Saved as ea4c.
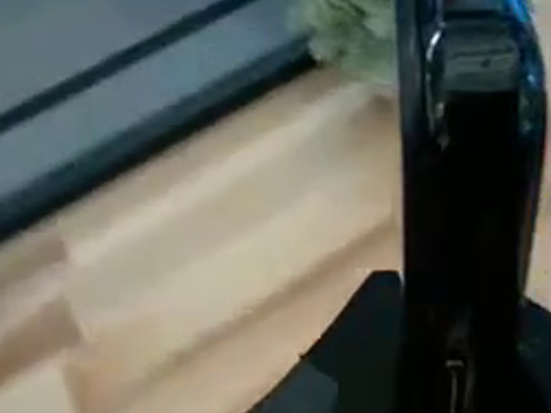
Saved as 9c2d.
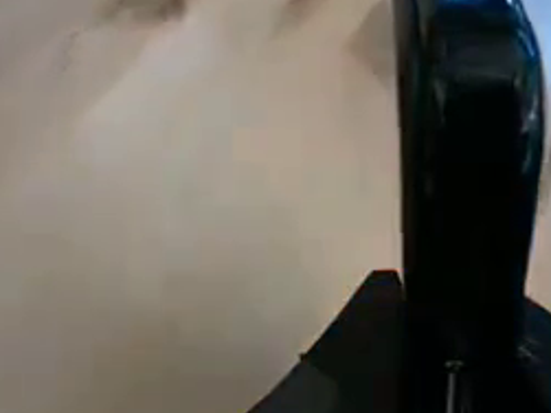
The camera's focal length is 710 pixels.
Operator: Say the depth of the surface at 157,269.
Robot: Maybe 8 in.
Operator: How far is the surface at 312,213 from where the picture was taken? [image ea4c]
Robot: 17 in, roughly.
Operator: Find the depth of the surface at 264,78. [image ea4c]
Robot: Somewhere near 20 in.
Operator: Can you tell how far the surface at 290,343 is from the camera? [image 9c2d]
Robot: The depth is 8 in.
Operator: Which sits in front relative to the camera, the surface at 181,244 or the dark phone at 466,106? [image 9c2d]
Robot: Closer: the dark phone at 466,106
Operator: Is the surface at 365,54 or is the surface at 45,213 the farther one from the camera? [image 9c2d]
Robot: That would be the surface at 365,54.
